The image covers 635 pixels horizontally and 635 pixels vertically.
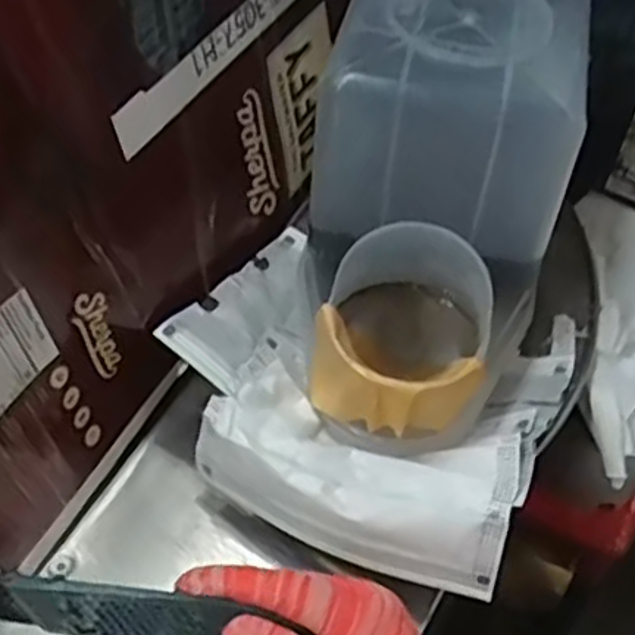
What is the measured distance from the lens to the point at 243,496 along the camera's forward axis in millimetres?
442

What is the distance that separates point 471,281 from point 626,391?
0.13m

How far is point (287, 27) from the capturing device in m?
0.52

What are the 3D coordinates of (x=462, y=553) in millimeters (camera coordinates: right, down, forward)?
(70, 114, 397)

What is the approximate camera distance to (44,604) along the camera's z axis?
32.9 cm

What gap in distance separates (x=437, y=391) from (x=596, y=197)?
0.863ft

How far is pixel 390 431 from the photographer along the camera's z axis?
16.93 inches

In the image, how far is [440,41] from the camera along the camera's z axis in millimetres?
430

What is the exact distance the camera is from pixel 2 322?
38.0 cm

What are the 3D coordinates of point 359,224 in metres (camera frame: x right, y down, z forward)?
(0.023, -0.051, 0.464)

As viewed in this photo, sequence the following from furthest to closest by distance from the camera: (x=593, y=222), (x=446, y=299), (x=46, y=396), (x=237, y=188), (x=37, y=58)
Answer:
(x=593, y=222)
(x=237, y=188)
(x=446, y=299)
(x=46, y=396)
(x=37, y=58)

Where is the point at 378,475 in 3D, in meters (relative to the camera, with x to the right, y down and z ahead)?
(0.031, 0.080, 0.420)

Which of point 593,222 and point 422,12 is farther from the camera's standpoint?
point 593,222

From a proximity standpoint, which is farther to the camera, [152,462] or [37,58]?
[152,462]

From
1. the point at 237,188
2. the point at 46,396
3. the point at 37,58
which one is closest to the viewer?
the point at 37,58

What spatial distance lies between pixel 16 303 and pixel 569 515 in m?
0.50

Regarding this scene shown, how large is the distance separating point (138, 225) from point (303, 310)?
122mm

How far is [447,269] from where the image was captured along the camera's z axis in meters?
0.44

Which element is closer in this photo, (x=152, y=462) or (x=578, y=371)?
(x=578, y=371)

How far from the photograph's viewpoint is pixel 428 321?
0.48 meters

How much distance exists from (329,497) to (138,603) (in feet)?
0.37

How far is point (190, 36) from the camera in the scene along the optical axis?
0.43 meters

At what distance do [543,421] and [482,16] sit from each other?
0.21 metres
